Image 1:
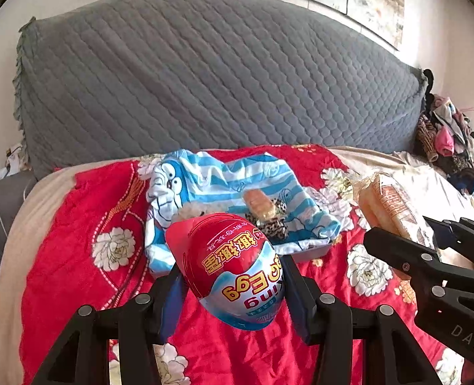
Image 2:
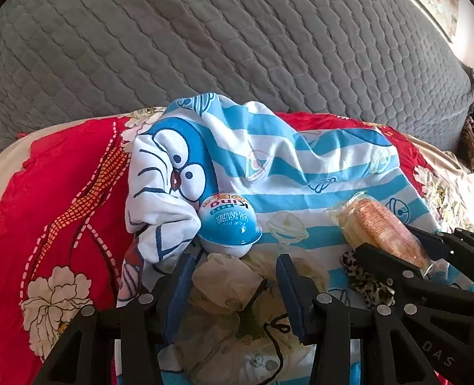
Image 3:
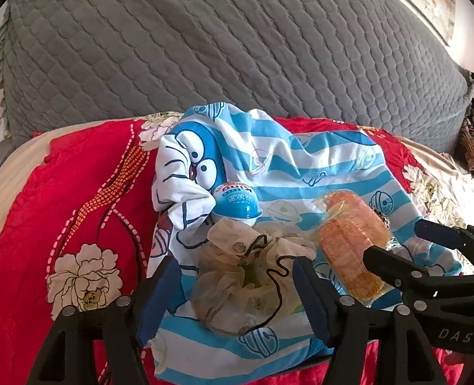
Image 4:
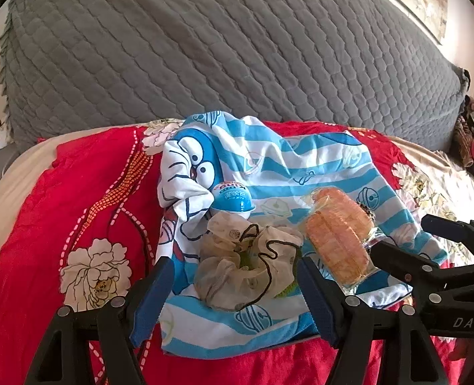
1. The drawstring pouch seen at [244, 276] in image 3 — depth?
130 mm
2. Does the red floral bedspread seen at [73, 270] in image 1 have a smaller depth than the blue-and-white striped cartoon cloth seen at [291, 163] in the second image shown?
no
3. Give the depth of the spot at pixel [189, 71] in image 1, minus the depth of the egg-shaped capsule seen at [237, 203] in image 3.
366 mm
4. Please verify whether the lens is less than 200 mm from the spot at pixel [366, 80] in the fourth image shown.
no
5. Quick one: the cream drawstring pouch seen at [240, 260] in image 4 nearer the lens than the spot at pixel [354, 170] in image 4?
yes
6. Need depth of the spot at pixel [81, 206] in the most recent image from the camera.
207 mm
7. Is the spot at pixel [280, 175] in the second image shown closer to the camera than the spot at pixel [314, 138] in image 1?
yes
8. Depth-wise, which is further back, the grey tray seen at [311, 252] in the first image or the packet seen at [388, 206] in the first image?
the grey tray
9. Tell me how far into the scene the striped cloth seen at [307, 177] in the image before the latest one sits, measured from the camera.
247 mm
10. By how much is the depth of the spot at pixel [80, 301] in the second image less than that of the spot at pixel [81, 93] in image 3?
217 mm
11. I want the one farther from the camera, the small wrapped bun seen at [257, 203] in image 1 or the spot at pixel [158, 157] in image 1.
the spot at pixel [158, 157] in image 1
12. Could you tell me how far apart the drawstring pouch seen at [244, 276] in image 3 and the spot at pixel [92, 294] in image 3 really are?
138 mm
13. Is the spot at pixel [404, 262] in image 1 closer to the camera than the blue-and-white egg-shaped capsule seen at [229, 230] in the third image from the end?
yes
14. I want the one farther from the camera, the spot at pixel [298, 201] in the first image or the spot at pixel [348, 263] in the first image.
the spot at pixel [298, 201] in the first image
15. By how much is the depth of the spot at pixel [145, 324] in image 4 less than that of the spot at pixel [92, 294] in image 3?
63 mm
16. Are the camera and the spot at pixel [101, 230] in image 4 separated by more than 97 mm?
yes
